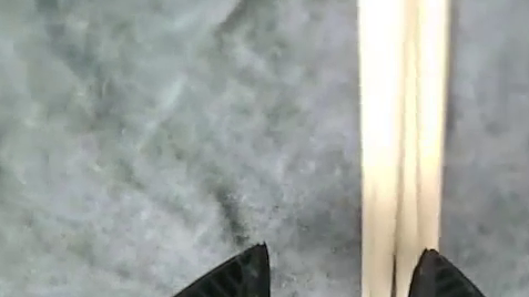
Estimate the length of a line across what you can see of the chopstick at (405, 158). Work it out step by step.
True span ≈ 1.9 cm
Endpoints: (362, 158), (441, 158)
Apparent span = 441 − 362 = 79 px
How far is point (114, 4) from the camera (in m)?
0.106
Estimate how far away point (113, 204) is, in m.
0.126
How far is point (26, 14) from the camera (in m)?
0.107
